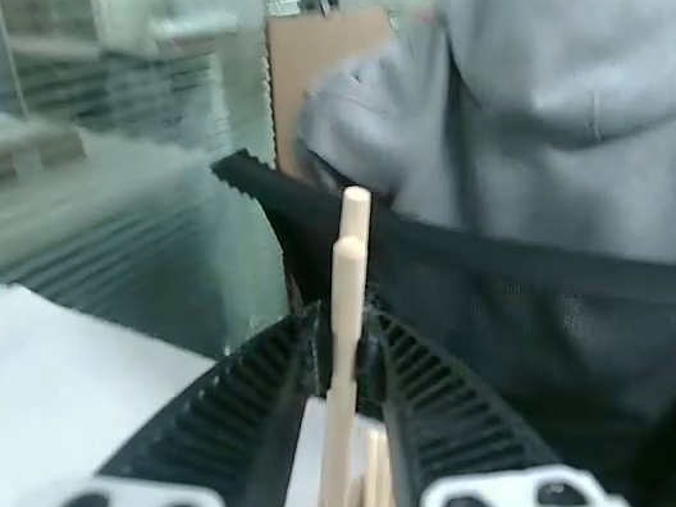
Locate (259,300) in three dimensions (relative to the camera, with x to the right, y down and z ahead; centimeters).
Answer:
(-17.0, 10.1, 126.8)

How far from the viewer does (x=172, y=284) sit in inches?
40.34

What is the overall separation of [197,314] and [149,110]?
0.39 metres

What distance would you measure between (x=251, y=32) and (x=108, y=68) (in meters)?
0.30

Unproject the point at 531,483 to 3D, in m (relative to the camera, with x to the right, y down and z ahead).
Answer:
(0.026, 0.031, 0.077)

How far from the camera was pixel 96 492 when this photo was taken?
2.98 inches

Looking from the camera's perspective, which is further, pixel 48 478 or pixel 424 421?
pixel 48 478

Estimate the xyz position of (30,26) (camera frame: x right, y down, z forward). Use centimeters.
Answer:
(-36.8, -27.3, 70.6)

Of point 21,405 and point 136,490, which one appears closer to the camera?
point 136,490

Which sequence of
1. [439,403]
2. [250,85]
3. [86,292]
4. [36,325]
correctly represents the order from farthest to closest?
[250,85] > [86,292] > [36,325] > [439,403]

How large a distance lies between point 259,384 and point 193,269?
3.250 ft

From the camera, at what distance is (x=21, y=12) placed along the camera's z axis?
0.69 m

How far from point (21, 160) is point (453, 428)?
0.79m

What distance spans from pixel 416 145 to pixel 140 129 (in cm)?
51.5

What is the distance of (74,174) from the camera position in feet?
2.66

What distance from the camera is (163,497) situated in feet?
0.25

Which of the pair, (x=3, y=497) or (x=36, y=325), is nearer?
(x=3, y=497)

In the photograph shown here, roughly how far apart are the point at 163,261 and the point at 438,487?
966 millimetres

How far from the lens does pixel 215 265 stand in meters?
1.11

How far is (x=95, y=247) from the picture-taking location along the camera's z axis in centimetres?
86.9

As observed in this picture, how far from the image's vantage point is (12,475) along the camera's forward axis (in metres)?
0.45

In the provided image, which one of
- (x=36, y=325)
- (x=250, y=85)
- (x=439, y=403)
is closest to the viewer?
(x=439, y=403)

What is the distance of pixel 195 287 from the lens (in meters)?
1.08
